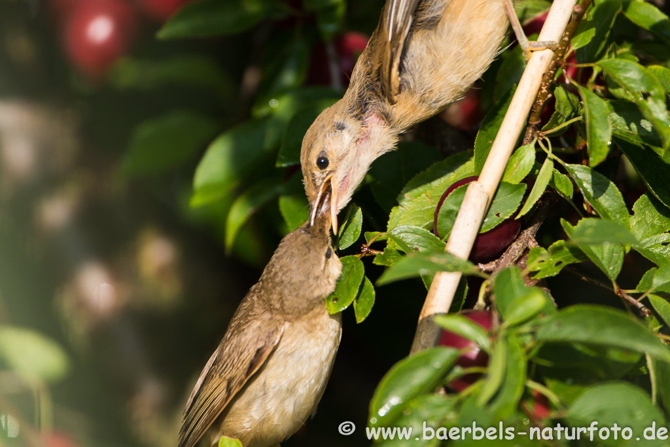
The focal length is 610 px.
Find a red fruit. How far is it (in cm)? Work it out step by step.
Location: (485, 239)
Edge pixels: (442, 194), (504, 250)
Size in pixels = √((504 − 442)² + (250 − 194)²) = 84 px
Physical size ≈ 2.8 cm
Depth = focal length × physical size ÷ size in pixels = 610 × 2.8 ÷ 84 = 20.3 cm
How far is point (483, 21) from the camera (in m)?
0.25
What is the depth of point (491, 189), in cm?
19.0
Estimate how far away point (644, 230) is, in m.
0.20
